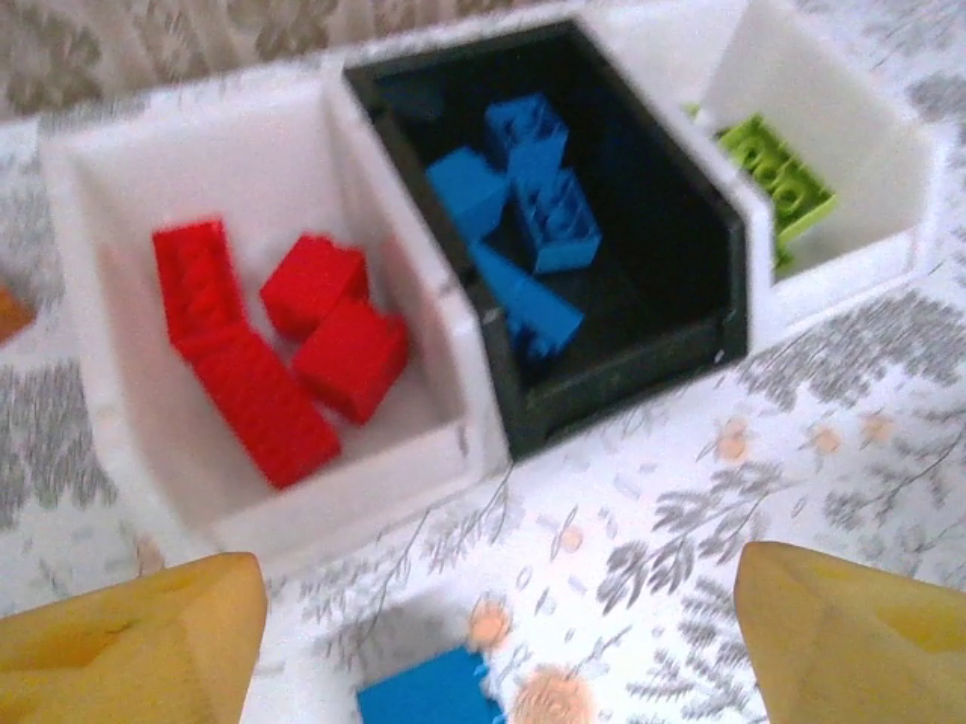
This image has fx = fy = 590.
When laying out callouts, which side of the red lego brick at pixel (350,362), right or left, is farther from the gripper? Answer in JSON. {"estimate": "left"}
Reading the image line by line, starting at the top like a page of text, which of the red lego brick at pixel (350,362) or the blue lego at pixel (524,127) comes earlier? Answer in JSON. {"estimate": "the blue lego"}
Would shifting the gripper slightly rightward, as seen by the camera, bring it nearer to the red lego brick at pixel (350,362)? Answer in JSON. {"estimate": "no"}
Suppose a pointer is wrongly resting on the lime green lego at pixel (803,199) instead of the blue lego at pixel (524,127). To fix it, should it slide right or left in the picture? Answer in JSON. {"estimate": "left"}
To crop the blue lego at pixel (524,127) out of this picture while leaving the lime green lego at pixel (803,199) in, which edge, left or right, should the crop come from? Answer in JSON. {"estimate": "left"}
